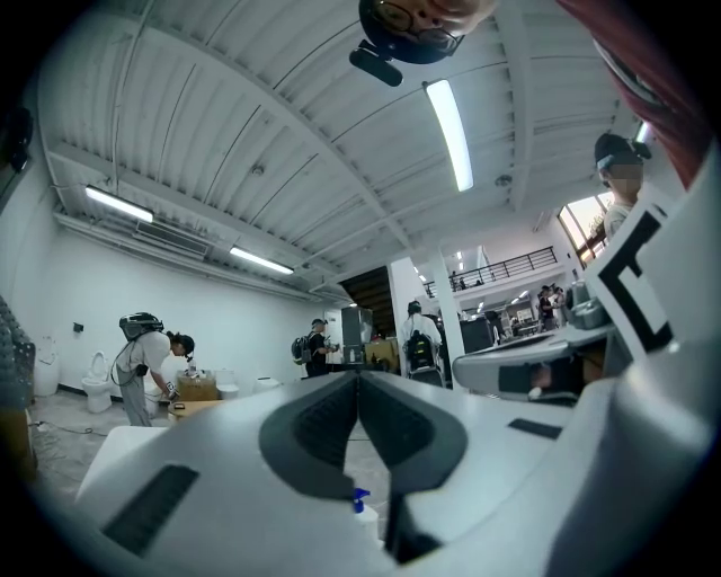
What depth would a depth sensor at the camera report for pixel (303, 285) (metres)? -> Around 4.3 m
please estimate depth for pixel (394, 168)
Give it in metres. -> Around 1.6 m
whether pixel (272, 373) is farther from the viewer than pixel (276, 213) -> Yep
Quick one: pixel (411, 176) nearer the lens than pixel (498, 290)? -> Yep
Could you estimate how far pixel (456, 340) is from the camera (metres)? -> Around 2.1 m
